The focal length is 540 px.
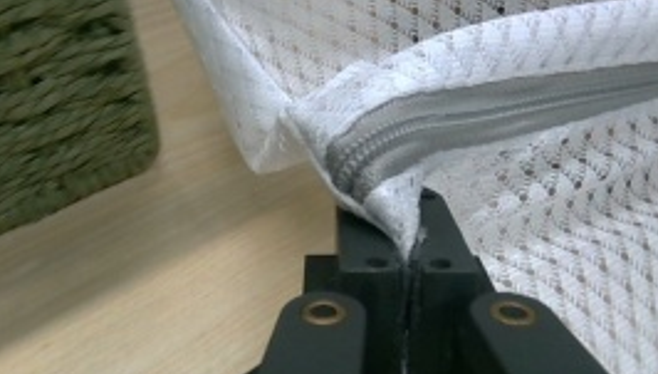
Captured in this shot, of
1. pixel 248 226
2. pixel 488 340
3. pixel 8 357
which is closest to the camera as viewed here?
pixel 488 340

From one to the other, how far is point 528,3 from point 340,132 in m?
0.068

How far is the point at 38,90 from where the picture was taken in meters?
0.135

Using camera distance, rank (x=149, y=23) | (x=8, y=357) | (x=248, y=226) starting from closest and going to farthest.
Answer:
(x=8, y=357) < (x=248, y=226) < (x=149, y=23)

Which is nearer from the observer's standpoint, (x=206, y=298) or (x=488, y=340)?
(x=488, y=340)

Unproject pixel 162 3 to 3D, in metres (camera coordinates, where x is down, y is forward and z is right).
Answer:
(-0.081, 0.239, -0.074)

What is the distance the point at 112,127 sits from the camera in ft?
0.518

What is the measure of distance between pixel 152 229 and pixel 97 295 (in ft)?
0.084

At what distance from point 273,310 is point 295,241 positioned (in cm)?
2.5

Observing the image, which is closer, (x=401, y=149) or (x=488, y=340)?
(x=488, y=340)

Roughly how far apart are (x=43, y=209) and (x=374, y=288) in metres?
0.120

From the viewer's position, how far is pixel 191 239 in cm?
16.7

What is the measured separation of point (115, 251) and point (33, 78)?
54 millimetres

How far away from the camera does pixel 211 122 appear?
0.651 feet

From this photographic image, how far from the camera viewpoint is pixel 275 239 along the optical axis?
0.171m

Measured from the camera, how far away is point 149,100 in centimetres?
15.9

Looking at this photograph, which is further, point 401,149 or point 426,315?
point 401,149

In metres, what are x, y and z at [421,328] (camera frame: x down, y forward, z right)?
(0.021, 0.081, 0.014)

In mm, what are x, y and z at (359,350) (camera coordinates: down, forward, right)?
(19, 64, 4)

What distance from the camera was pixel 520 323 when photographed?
0.067 meters

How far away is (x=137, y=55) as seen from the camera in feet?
0.480

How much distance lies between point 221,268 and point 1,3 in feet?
0.286

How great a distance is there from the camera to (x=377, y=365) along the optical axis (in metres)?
0.082
